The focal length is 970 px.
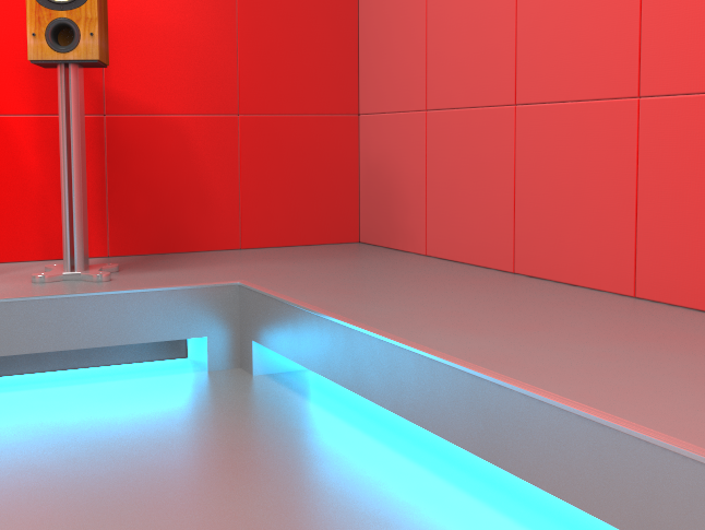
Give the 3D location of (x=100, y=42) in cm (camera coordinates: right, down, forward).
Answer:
(-73, -65, 276)

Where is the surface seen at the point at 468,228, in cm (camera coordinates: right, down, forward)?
(37, -12, 314)

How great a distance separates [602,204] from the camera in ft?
8.47

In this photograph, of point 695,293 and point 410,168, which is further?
point 410,168

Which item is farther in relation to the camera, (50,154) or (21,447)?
(50,154)

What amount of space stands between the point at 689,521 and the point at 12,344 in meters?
1.79

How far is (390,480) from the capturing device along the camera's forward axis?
1900 millimetres

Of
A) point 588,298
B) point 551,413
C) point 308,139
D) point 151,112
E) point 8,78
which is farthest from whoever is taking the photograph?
point 308,139

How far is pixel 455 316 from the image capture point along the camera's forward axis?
7.38ft

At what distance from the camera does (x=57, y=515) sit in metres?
1.70

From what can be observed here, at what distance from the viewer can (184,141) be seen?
346cm

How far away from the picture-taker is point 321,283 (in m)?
2.75

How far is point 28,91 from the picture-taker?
319 centimetres

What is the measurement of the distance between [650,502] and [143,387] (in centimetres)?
155

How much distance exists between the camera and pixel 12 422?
2.25 m

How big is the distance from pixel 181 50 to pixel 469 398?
211 cm

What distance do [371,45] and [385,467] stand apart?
81.5 inches

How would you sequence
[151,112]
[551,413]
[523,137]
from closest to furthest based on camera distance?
1. [551,413]
2. [523,137]
3. [151,112]

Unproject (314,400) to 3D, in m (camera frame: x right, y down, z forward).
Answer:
(-0.10, 0.34, 2.46)

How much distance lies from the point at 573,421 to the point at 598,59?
1345 mm

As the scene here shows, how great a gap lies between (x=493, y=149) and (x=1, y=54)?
165 centimetres

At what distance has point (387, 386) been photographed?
6.60ft

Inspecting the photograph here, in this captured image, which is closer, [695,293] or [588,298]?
[695,293]
